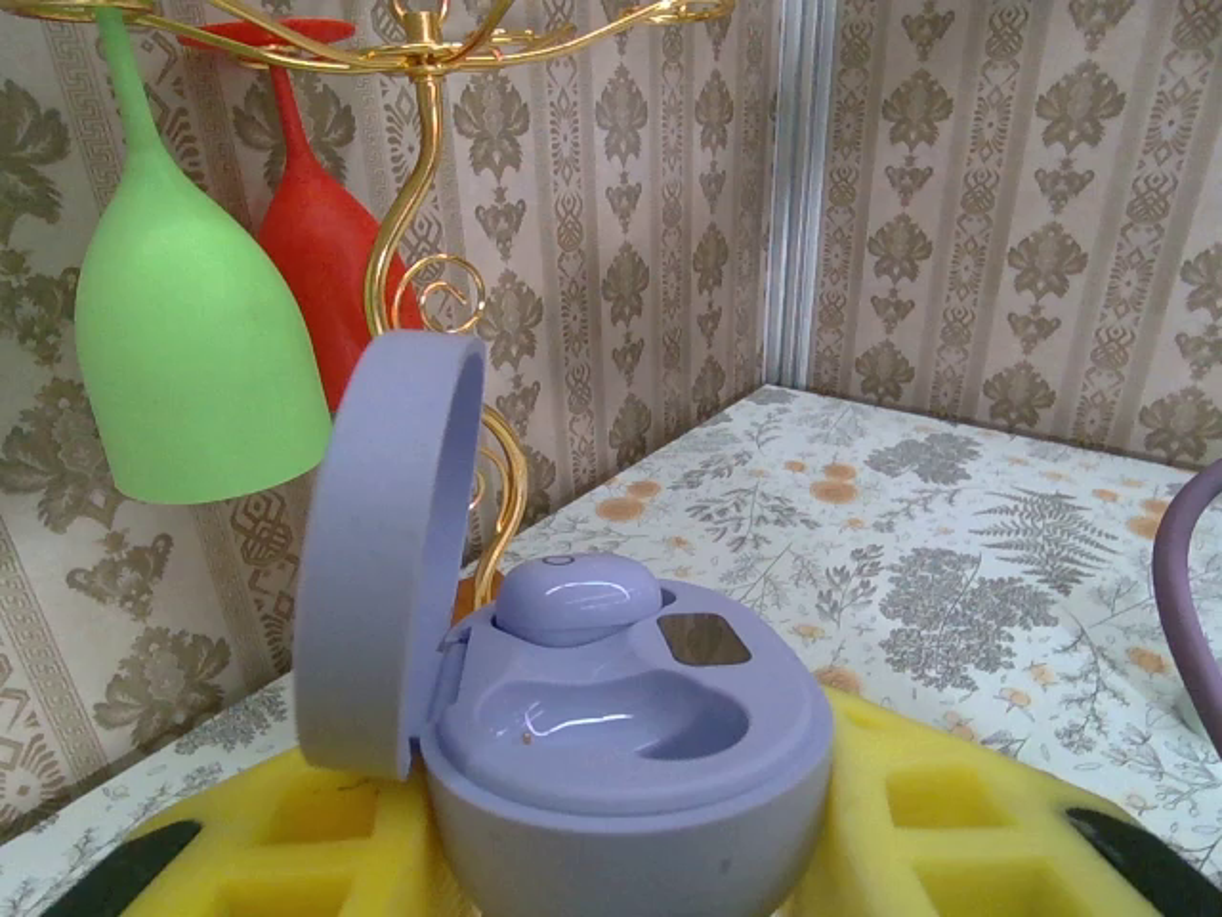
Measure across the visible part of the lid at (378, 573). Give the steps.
True size ≈ 3.6 cm
Endpoints: (344, 768), (421, 334)
Size in pixels = √((421 - 344)² + (768 - 334)²) = 441 px
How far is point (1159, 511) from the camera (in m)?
0.58
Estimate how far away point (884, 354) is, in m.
0.84
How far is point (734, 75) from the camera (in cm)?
70.1
